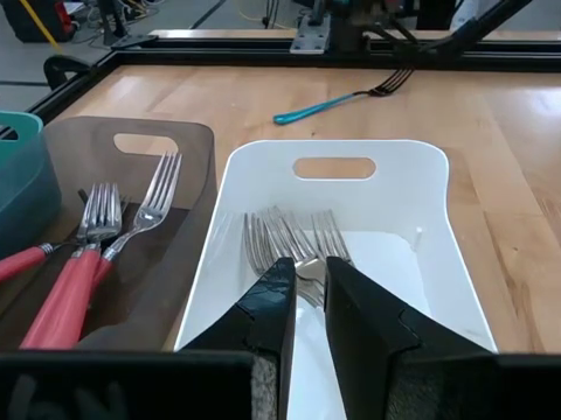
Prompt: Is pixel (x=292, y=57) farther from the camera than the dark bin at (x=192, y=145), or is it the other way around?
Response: pixel (x=292, y=57)

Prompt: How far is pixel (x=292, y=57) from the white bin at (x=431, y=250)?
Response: 15.8 inches

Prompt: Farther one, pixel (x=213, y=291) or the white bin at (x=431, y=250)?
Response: the white bin at (x=431, y=250)

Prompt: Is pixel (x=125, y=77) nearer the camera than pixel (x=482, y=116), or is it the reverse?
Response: pixel (x=482, y=116)

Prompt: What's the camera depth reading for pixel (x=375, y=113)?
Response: 17.8 inches

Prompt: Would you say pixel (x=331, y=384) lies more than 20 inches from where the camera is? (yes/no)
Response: no

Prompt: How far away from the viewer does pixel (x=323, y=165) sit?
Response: 14.8 inches

